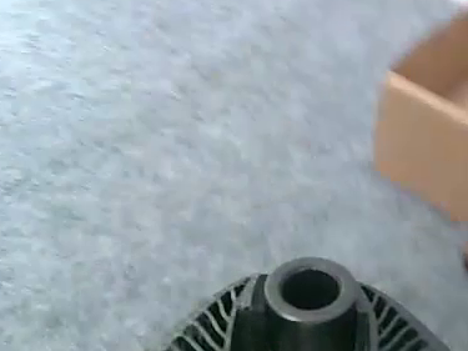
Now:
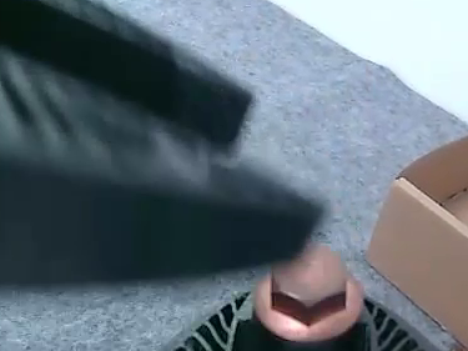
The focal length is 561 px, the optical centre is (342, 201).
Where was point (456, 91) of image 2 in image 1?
out of view
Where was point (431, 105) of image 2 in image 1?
out of view
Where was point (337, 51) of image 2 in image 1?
out of view
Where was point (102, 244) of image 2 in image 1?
on the gripper
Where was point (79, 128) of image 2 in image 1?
on the gripper
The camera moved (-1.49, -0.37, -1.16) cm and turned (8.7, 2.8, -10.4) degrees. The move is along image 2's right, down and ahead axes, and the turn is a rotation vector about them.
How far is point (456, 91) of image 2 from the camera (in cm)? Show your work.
In image 1: out of view, so can't triangulate
Estimated depth: about 53.9 cm
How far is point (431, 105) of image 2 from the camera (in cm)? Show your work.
In image 1: out of view, so can't triangulate
Estimated depth: about 52.5 cm
